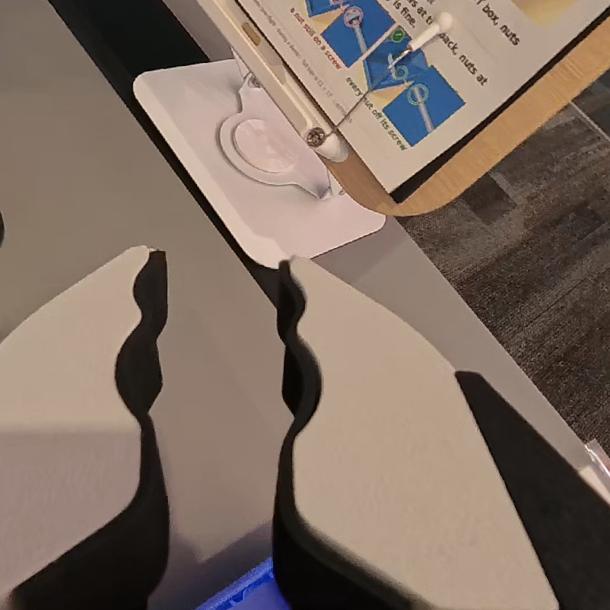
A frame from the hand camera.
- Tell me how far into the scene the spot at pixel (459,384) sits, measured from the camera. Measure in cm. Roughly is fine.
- Approx. 10 cm.
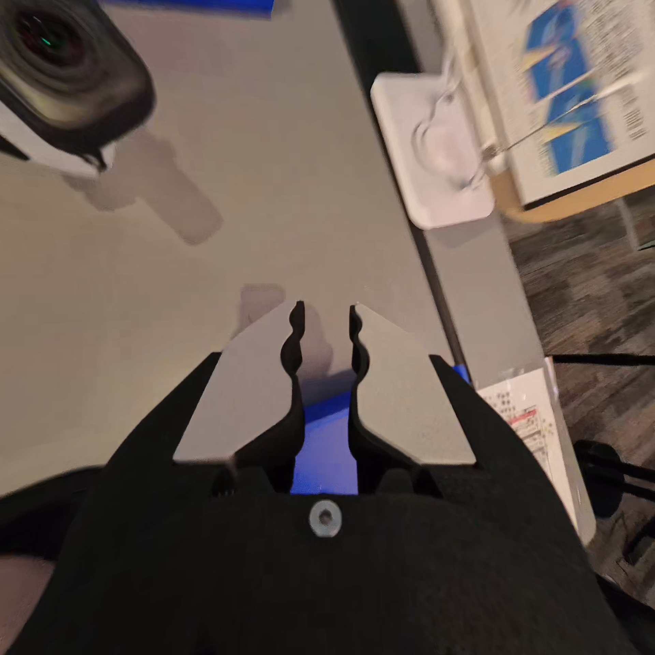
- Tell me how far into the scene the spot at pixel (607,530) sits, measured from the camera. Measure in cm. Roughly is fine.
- Approx. 153 cm.
